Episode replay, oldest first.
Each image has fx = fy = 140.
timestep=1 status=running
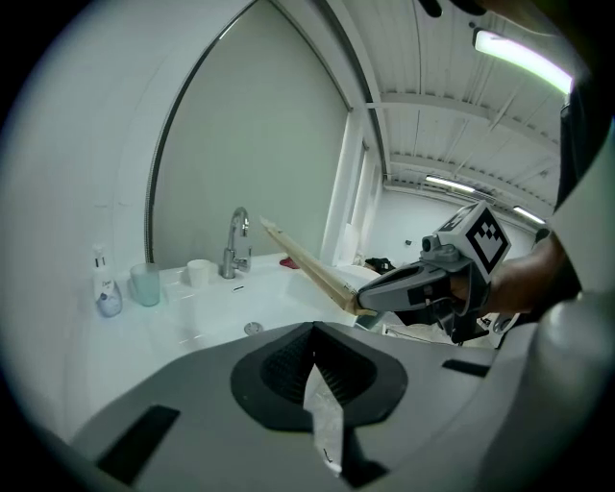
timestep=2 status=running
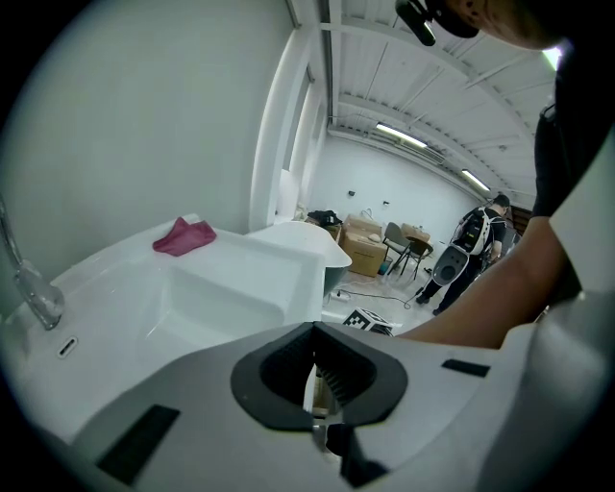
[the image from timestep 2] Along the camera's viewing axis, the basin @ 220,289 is 27.4 centimetres out.
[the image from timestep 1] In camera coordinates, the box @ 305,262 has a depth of 20.2 centimetres.
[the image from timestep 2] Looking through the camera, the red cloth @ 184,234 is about 36.4 centimetres away.
